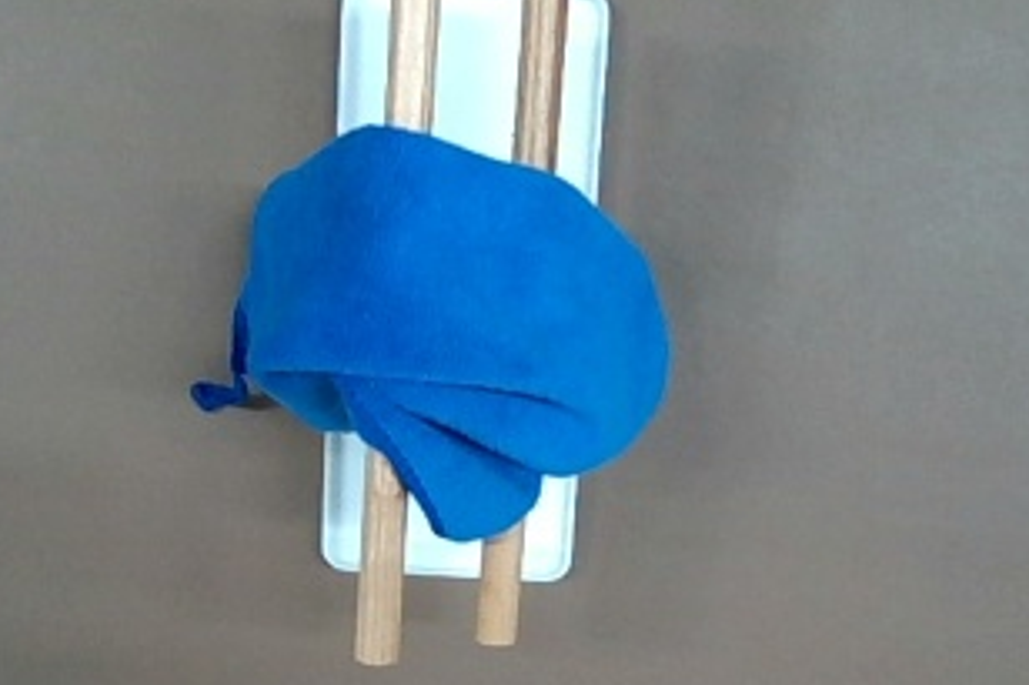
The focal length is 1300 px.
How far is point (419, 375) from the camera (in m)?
0.395
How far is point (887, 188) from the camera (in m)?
0.525
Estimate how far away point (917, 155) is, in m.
0.522
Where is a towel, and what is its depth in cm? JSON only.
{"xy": [446, 309], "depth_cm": 39.5}
